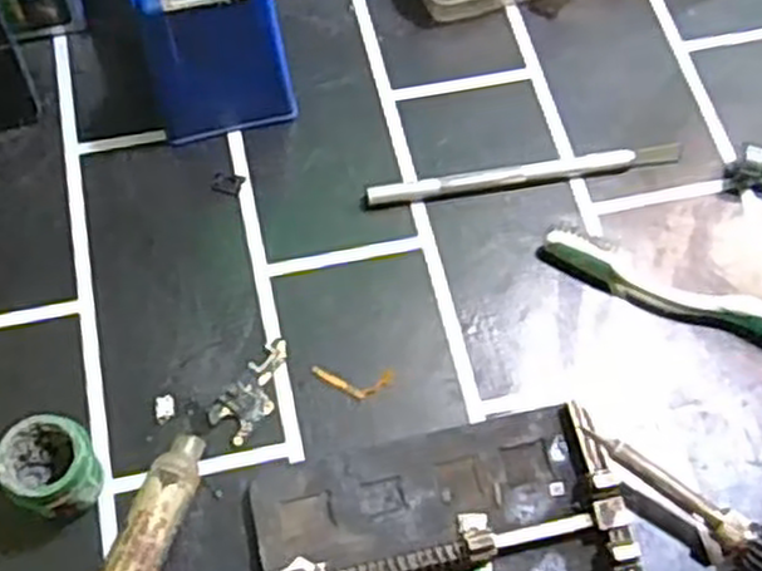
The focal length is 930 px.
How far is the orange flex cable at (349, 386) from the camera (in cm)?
35.8
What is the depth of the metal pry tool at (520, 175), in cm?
40.3
